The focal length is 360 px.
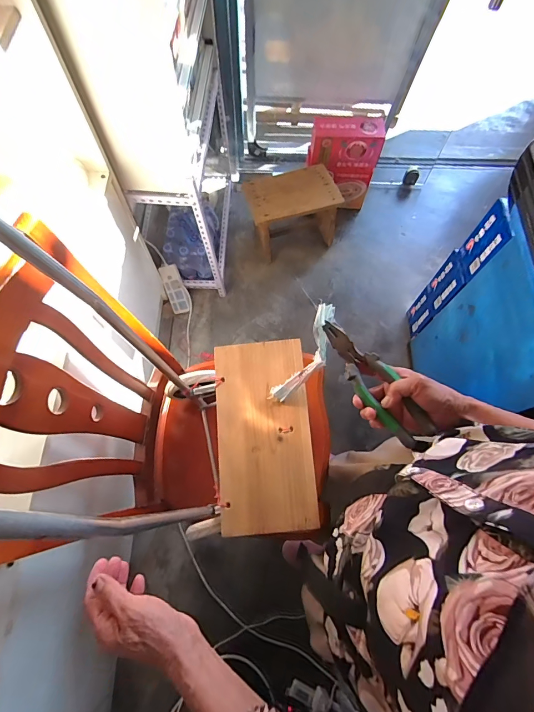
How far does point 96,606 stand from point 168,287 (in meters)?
1.20

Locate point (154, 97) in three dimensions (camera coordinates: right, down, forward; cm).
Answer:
(-26.6, -61.1, 85.7)

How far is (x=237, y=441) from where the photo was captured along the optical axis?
673 mm

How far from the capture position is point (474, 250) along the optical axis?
1.01 m

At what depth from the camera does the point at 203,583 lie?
3.766 ft

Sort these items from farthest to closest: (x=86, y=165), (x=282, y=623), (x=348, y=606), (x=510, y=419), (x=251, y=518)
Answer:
(x=282, y=623)
(x=86, y=165)
(x=251, y=518)
(x=510, y=419)
(x=348, y=606)

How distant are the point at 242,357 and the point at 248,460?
199 millimetres

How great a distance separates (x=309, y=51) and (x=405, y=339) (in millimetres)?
1088

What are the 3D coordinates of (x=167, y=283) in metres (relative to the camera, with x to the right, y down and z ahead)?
(-0.384, -0.281, 1.406)

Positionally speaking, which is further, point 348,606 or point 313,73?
point 313,73

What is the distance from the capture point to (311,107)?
79.35 inches

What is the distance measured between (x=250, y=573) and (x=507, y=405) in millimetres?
925

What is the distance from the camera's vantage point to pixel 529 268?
2.457 ft

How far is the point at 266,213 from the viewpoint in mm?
1317

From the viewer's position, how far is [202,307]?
4.903 feet

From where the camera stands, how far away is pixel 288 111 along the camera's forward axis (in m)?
2.03

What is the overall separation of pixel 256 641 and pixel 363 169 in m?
1.70

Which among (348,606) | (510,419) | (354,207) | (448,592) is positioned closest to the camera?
(448,592)

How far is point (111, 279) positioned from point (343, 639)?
1.01m

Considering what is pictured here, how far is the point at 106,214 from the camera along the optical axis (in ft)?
3.19

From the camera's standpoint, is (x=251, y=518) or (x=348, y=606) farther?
(x=251, y=518)

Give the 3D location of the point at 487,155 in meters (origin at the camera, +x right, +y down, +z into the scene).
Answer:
(1.064, -0.968, 1.749)
